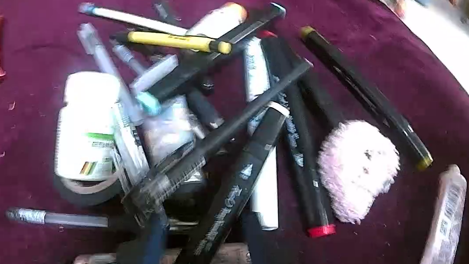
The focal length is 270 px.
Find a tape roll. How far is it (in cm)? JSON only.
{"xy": [87, 191], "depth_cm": 15.0}
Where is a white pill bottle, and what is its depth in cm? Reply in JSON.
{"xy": [89, 128], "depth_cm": 14.7}
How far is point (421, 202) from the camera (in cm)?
14.7
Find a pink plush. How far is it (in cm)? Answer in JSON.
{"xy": [358, 169], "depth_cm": 14.0}
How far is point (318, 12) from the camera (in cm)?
24.2
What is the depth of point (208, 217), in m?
0.130
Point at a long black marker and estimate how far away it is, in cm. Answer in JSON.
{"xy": [222, 220], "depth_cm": 12.9}
